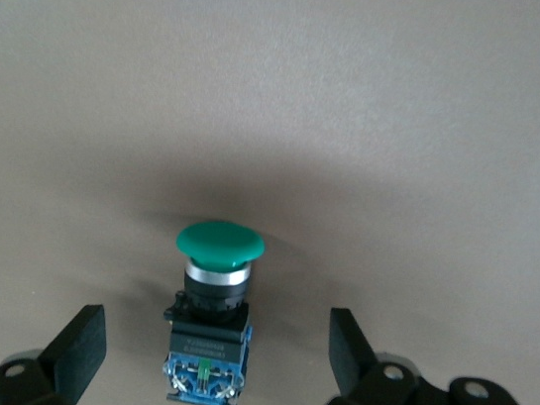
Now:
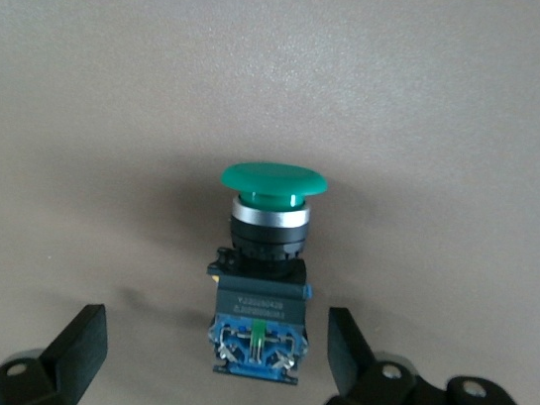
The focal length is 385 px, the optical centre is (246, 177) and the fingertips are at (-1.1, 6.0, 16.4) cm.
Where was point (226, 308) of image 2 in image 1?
[178, 347]
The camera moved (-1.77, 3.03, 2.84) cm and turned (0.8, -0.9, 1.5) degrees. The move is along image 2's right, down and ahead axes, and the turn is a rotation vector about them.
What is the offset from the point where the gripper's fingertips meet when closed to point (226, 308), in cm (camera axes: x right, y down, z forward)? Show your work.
Same point in image 1: (178, 347)
Lens distortion: small
Corrected for the turn = (178, 347) rotated by (-0.8, 0.9, -1.5) degrees = (188, 355)
Disparity in y = 355 - 308 = 47 px
Pixels from centre = 355 - 177 = 178 px
Depth = (focal length × move down - pixels from centre × move ahead) / disparity = (385 × 3.03 - 178 × 2.84) / 47 = (1166.55 - 505.52) / 47 = 661.03 / 47 = 14.1 cm
Right of the camera = (x - centre x) × depth / focal length = (226 - 246) × 14.1 / 385 = -0.7 cm
Down from the camera = (y - centre y) × depth / focal length = (308 - 177) × 14.1 / 385 = 4.8 cm
Offset = (right, down, depth) - fingertips = (-0.7, 4.8, 14.1) - (-1.1, 6.0, 16.4) = (0.4, -1.2, -2.3) cm
Between the fingers? maybe
